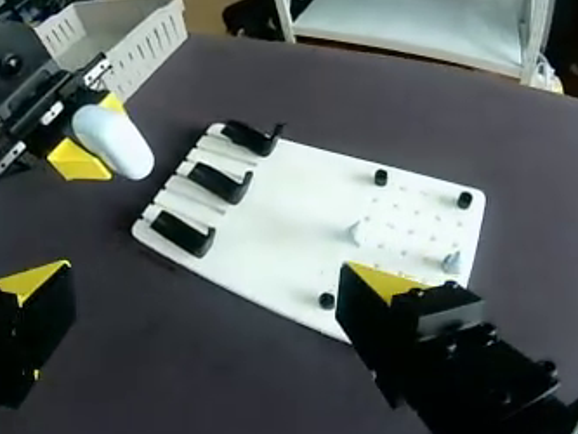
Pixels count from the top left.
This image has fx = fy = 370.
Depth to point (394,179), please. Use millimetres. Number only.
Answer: 326
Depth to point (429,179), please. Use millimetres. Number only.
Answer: 320
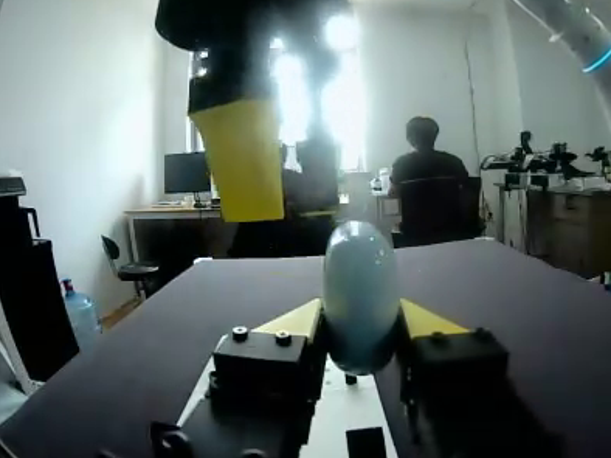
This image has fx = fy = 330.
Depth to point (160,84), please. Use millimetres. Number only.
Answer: 2677
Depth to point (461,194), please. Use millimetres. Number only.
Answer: 1542
